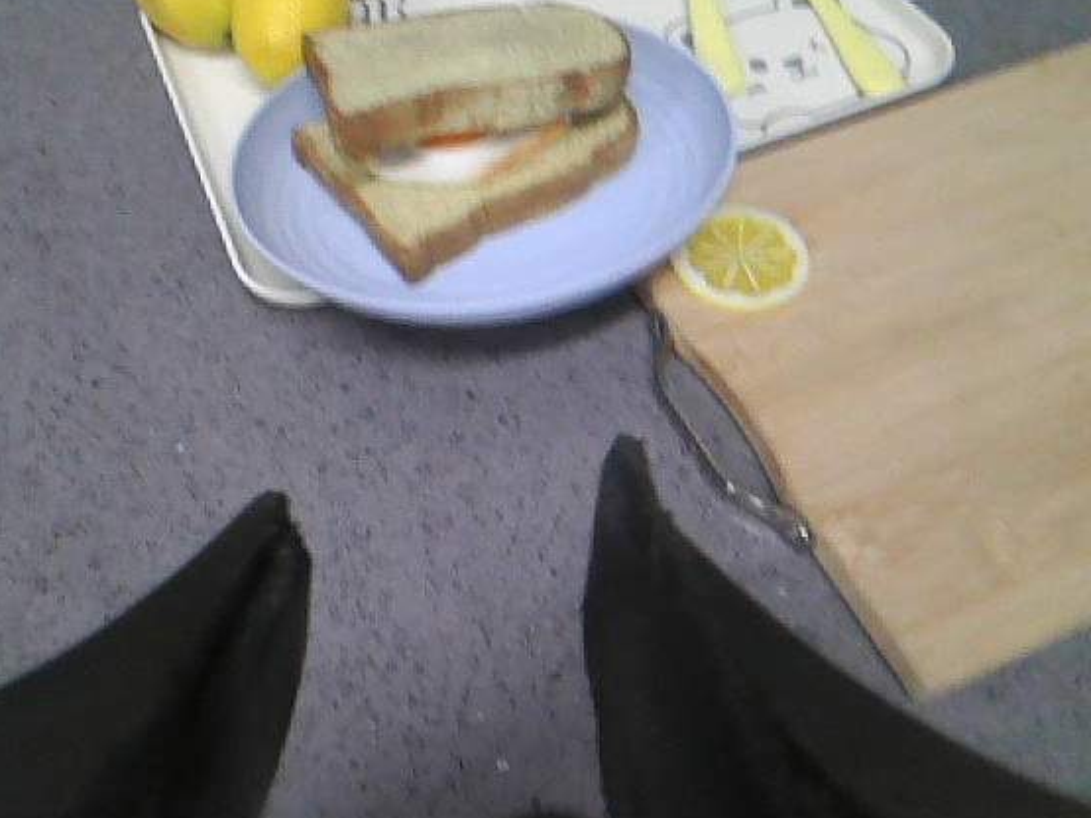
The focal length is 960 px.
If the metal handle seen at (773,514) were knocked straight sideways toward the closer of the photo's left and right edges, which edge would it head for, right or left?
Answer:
right
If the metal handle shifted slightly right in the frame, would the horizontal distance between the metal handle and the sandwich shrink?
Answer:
no
